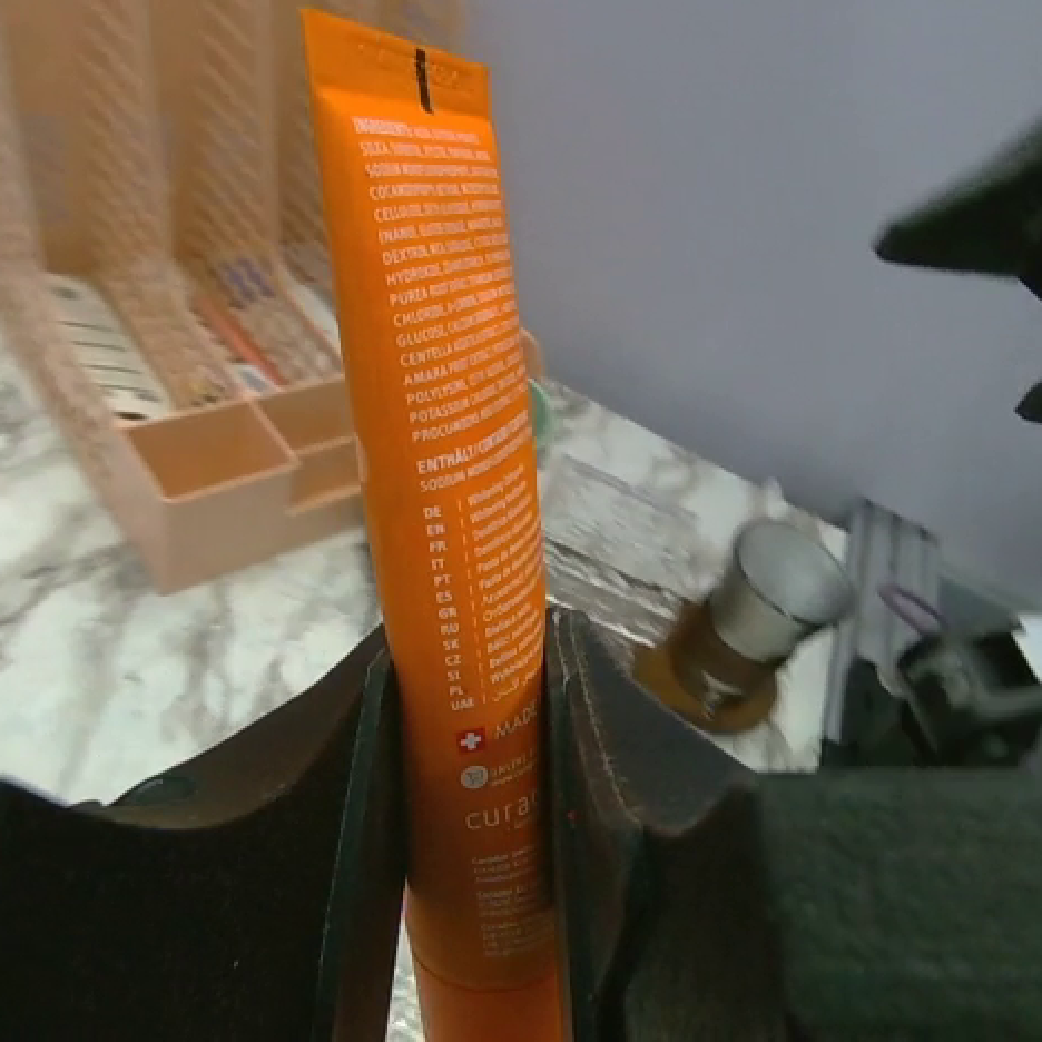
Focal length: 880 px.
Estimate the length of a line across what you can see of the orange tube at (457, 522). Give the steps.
Real span ≈ 2.2 cm
Edge pixels: (371, 532), (537, 513)
Apparent span = √((537 − 371)² + (532 − 513)²) = 167 px
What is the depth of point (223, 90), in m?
0.63
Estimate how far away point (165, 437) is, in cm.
52.3
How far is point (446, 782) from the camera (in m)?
0.11
